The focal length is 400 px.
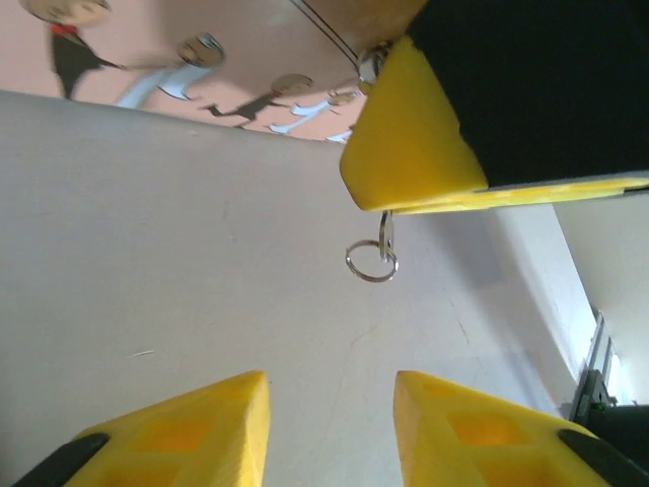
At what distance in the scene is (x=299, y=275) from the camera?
146 millimetres

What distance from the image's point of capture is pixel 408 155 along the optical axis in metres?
0.088

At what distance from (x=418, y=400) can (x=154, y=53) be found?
0.296 feet

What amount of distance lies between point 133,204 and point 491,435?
100 millimetres

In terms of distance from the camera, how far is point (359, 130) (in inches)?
3.83

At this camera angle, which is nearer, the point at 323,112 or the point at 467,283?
the point at 323,112

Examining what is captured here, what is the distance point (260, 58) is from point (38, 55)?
46 mm

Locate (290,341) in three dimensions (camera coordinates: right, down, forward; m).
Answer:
(-0.012, 0.033, 0.134)

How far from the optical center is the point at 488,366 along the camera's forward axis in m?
0.242

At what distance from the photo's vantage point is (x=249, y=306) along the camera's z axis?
0.125 m

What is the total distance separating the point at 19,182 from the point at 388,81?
85mm

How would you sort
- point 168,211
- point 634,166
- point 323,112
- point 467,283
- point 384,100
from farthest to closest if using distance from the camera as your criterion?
point 467,283, point 323,112, point 168,211, point 384,100, point 634,166

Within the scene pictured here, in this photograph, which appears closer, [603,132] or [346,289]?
[603,132]

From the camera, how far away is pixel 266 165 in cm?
15.0

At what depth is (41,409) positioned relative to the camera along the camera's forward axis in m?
0.079

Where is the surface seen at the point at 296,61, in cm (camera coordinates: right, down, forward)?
(-0.7, -4.7, 10.3)

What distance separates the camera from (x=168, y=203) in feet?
0.377
